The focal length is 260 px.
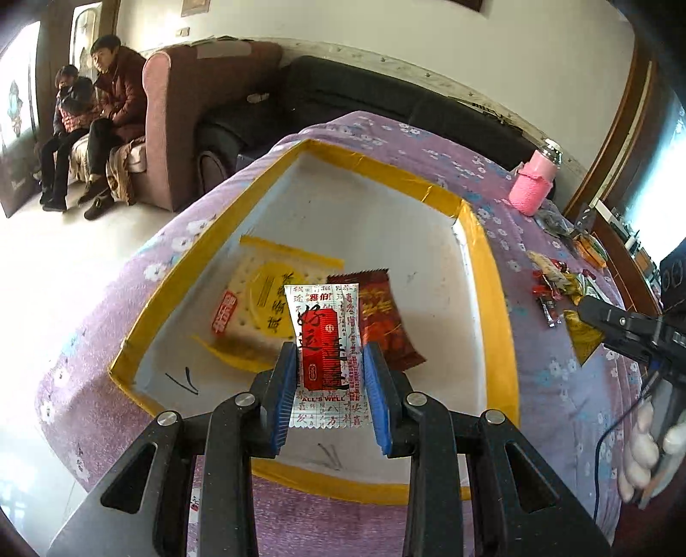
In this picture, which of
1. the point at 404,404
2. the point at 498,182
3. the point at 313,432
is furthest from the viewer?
the point at 498,182

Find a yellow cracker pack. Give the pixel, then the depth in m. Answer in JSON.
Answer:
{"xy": [257, 309], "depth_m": 0.154}

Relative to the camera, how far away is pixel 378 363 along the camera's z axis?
0.100 m

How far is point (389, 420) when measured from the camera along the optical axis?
0.072 m

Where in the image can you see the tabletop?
(553, 407)

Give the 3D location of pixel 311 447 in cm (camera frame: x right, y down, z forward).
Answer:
(-1.0, 9.2, 12.6)

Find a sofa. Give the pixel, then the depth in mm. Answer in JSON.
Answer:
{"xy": [172, 129], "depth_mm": 908}

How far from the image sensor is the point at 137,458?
0.045 meters

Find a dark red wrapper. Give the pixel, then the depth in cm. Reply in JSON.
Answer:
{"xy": [386, 321], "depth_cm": 16.1}

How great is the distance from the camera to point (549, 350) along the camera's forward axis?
224 mm

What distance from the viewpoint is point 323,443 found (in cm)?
12.9

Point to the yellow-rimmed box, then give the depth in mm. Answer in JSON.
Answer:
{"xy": [489, 279], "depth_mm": 218}

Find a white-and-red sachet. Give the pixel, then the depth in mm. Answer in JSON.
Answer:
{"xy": [328, 356], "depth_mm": 117}

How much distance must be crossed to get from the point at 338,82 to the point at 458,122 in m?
0.736

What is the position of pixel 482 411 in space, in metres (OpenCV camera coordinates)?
(0.114, 0.097, 0.157)

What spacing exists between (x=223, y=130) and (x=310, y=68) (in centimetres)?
71.3

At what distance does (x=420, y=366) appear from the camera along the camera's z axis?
6.96 inches

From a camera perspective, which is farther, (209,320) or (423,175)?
(423,175)

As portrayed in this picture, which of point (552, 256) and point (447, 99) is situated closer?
point (552, 256)

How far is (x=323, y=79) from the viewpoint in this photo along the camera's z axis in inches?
48.51

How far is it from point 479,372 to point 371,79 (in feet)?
5.265

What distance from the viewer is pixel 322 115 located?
4.367 feet

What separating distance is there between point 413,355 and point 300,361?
0.265 ft
